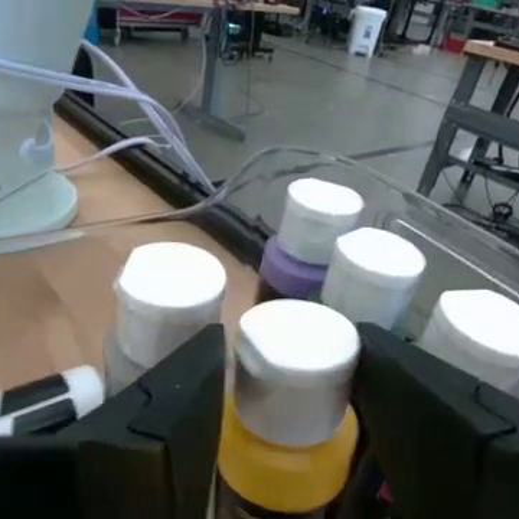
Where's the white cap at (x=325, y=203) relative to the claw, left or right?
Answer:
Right
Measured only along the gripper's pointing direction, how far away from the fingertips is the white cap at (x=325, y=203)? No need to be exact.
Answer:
Approximately 0.06 m
